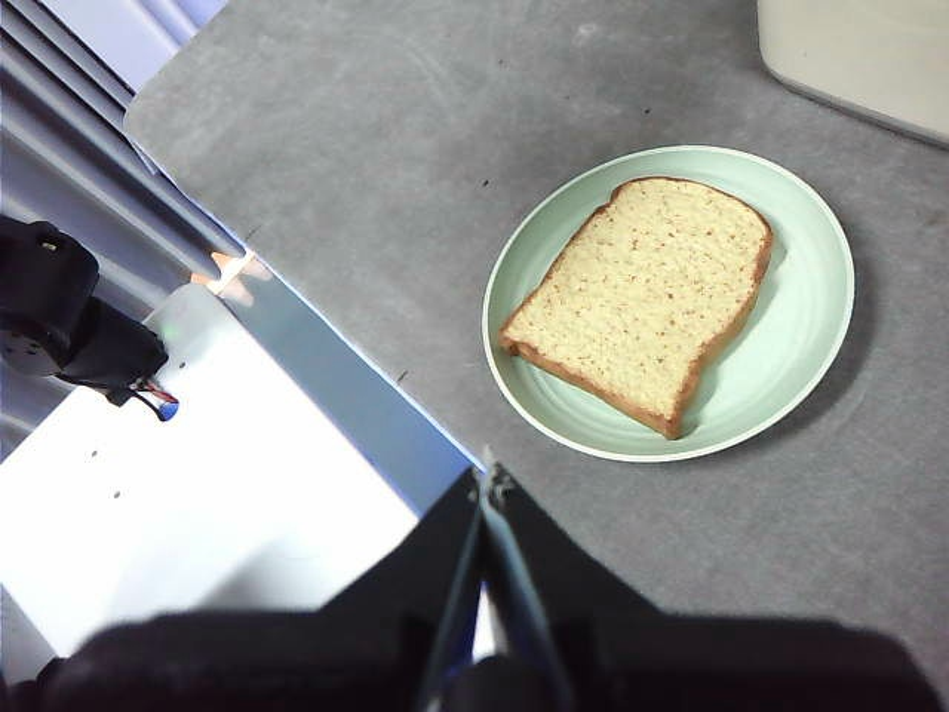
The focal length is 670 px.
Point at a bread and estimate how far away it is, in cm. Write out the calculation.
Location: (654, 282)
Edge pixels: (568, 243), (732, 337)
Apparent size = √((732 − 568)² + (337 − 243)²) = 189 px
Real size ≈ 11.0 cm
Depth = focal length × real size ÷ apparent size = 670 × 11.0 ÷ 189 = 39.0 cm
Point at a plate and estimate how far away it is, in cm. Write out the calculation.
Location: (765, 371)
Edge pixels: (484, 303), (851, 303)
Apparent size = 851 − 484 = 367 px
Real size ≈ 19.7 cm
Depth = focal length × real size ÷ apparent size = 670 × 19.7 ÷ 367 = 36.0 cm
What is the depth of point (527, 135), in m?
0.493
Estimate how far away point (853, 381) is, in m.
0.331
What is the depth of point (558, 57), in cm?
51.6
